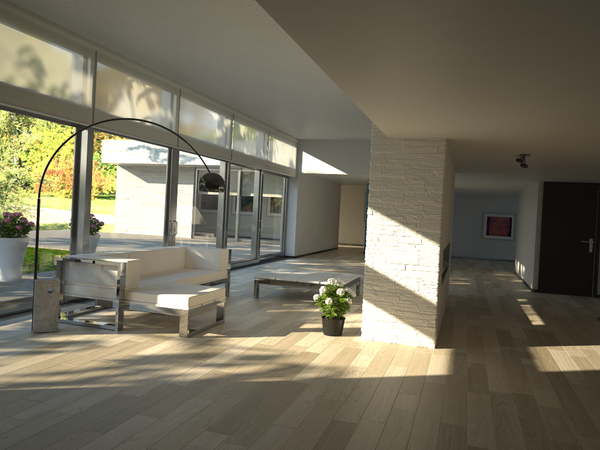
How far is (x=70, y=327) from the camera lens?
4936 mm

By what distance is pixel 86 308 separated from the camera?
5.65m

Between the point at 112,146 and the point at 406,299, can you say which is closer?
the point at 406,299

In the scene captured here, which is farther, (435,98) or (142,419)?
(435,98)

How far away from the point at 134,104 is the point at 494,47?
5.56 m

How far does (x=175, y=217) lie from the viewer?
7.99 m

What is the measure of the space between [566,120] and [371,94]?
156 centimetres

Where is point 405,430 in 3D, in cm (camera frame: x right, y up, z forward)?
(60, -120, 294)

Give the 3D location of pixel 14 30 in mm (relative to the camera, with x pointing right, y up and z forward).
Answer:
(-2753, 1813, 5008)

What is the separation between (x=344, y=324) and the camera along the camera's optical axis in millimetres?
5663

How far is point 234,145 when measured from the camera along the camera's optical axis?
32.1 feet

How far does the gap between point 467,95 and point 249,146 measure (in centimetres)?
767

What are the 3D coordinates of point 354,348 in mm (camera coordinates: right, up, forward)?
(487, -1174, 4670)

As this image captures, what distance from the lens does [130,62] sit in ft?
21.9

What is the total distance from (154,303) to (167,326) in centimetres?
43

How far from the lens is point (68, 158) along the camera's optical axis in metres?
5.98

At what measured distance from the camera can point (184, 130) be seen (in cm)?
806

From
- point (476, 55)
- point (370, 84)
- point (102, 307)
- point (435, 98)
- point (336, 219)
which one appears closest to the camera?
point (476, 55)

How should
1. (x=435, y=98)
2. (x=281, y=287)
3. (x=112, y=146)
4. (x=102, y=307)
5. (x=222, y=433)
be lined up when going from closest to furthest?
(x=222, y=433) → (x=435, y=98) → (x=102, y=307) → (x=112, y=146) → (x=281, y=287)

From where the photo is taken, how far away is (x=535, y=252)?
9149 millimetres

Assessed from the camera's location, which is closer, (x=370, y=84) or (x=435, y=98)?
(x=370, y=84)

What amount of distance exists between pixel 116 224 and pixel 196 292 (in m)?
2.26

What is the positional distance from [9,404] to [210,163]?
6389mm
